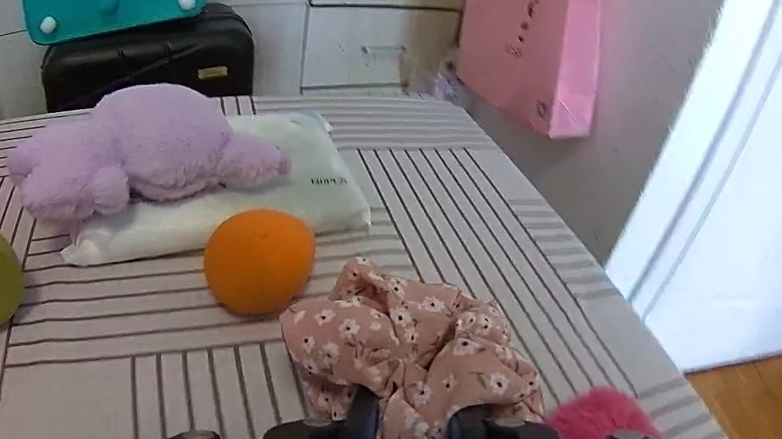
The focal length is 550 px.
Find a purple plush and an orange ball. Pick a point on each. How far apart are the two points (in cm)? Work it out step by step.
Purple plush: at (149, 149), depth ≈ 20.3 cm
Orange ball: at (260, 263), depth ≈ 19.2 cm
Gap across the image ≈ 7.1 cm
Depth gap = 20.3 - 19.2 = 1.1 cm
Distance = √(gap across the image² + depth gap²) = √(7.1² + 1.1²) = 7.2 cm
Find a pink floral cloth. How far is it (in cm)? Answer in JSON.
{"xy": [406, 347], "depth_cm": 14.6}
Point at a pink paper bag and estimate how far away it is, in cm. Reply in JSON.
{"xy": [530, 39], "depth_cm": 77.7}
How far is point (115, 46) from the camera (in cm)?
68.6
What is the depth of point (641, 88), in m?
0.670
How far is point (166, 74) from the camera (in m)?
0.738
